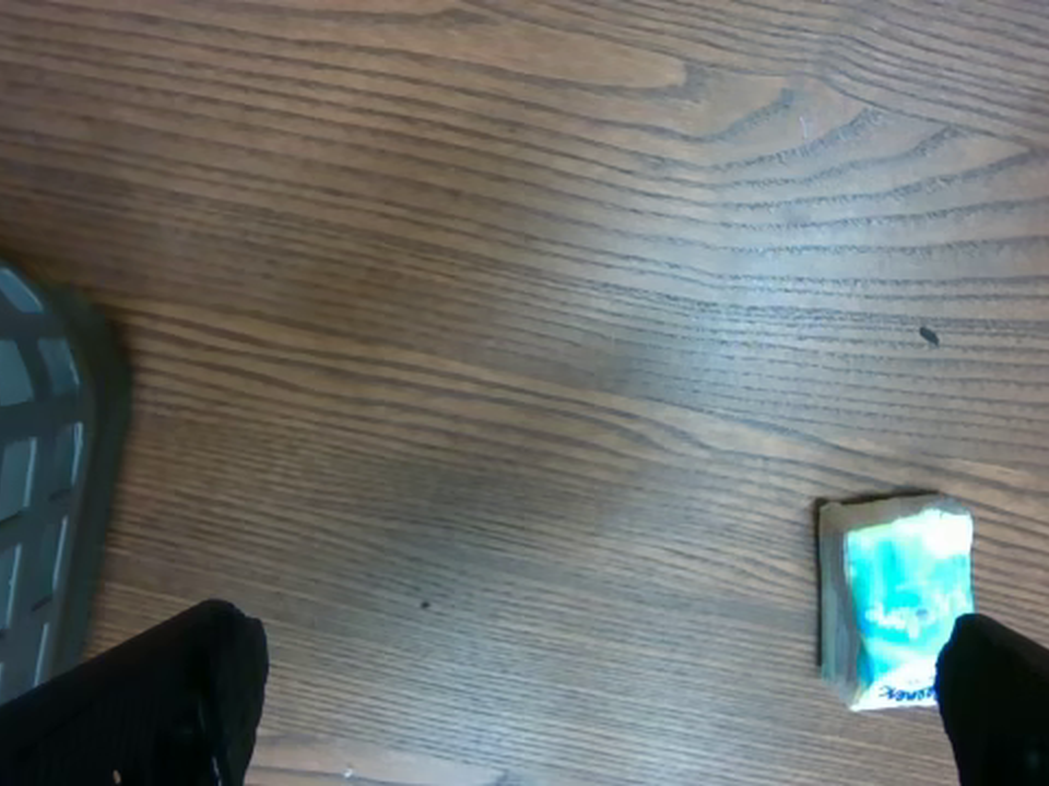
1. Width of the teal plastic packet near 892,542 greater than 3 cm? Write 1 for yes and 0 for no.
1
